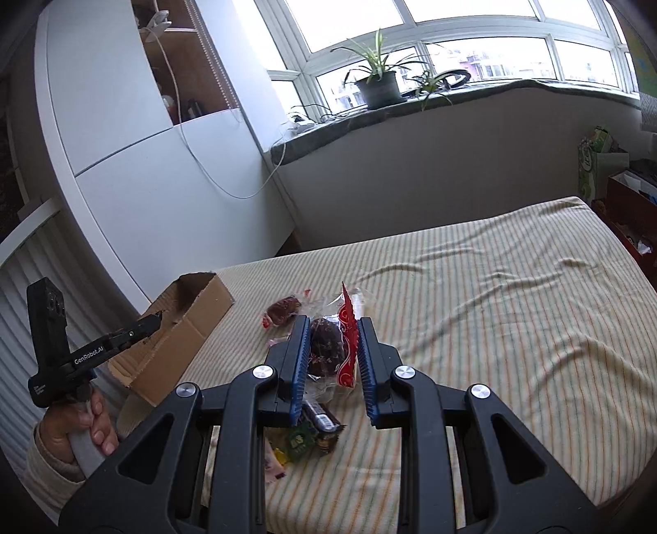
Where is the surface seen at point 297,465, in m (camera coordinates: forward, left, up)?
(0.167, 0.029, -0.181)

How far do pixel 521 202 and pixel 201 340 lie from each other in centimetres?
93.0

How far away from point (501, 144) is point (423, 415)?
797 mm

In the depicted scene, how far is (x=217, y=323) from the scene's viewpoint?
395 millimetres

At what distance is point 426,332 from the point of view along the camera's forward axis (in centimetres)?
24.0

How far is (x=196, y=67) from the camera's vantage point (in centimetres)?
61.1

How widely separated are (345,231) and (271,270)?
48.9 cm

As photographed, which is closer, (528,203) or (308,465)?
(308,465)

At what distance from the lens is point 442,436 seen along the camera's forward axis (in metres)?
0.046

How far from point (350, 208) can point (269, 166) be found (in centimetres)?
32.8

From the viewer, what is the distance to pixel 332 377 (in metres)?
0.114

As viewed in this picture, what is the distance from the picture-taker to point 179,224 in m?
0.524

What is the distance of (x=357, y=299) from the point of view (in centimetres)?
26.9

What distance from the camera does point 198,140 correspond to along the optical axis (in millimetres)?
578

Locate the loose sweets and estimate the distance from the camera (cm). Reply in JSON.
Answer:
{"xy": [304, 440], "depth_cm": 17.1}

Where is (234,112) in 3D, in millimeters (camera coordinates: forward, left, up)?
(712, 324, 502)

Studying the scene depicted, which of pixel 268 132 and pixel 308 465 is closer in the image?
pixel 308 465

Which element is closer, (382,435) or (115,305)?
(382,435)
